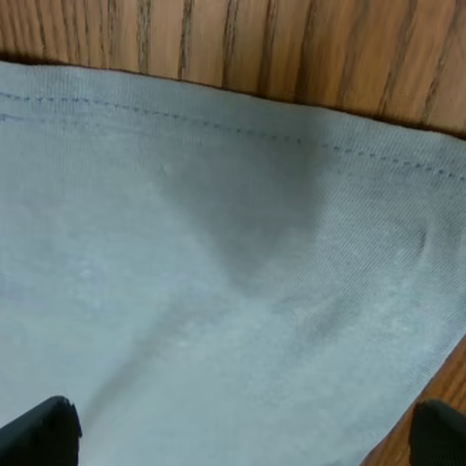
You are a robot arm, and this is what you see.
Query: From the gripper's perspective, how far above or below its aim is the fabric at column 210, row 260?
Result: Around 0.007 meters up, I think.
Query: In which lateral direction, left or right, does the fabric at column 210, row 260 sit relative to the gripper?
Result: Left, no doubt.
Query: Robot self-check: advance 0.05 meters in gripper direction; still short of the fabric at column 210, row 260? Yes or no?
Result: yes
